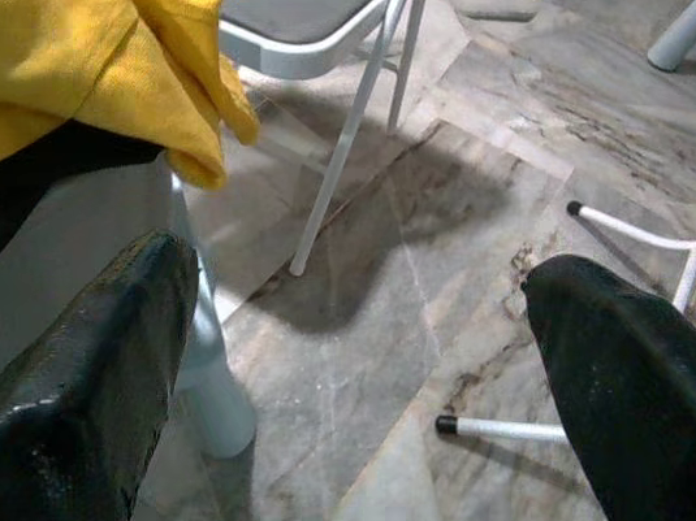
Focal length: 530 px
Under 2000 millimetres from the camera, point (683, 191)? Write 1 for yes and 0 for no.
1
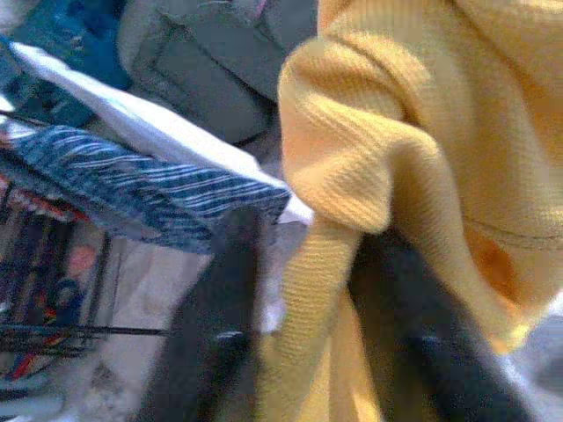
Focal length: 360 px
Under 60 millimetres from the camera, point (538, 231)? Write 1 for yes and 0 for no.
0
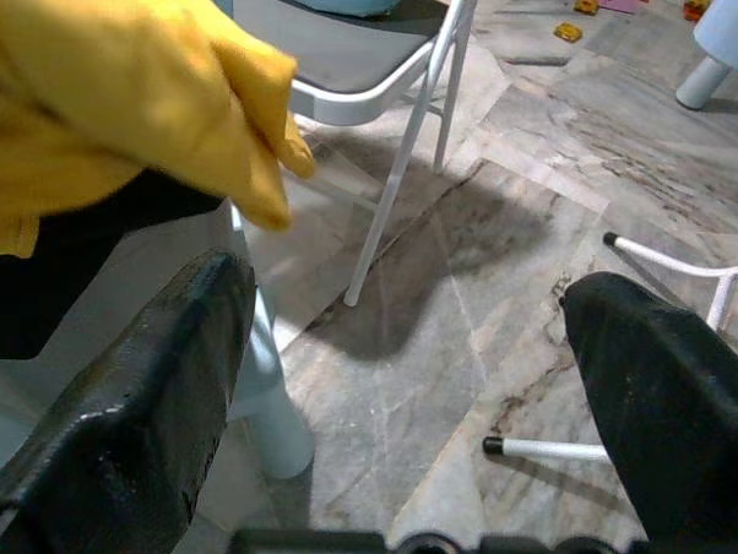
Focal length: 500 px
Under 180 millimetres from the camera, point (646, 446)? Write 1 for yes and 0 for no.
1
